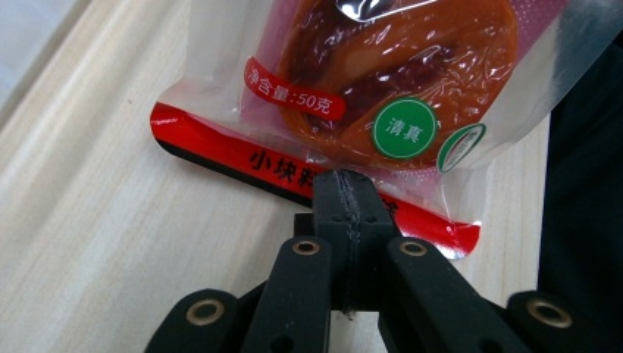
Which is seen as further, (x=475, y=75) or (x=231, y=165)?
(x=231, y=165)

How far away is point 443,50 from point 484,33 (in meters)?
0.01

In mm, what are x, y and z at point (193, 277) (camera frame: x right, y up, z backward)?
(-39, -33, -104)

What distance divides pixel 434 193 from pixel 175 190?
0.09 m

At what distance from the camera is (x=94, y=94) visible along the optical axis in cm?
11.8

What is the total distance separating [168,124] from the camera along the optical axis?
0.351 ft

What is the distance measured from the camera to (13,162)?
0.354 feet

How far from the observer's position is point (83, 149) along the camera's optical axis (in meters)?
0.11

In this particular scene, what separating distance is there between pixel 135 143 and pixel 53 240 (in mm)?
40

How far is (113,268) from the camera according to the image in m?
0.10

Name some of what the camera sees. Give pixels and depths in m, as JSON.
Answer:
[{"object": "snack packet", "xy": [381, 88], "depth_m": 0.091}]

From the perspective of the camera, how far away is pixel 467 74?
0.09m

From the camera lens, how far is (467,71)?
3.45 inches

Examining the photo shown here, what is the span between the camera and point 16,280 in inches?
3.87

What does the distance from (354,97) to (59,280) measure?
0.11 metres

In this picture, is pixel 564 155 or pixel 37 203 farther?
pixel 564 155

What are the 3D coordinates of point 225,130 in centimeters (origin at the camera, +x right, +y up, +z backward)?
(-3.0, 1.6, -11.0)

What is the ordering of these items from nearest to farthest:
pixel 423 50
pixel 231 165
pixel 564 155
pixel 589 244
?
pixel 423 50 → pixel 231 165 → pixel 589 244 → pixel 564 155
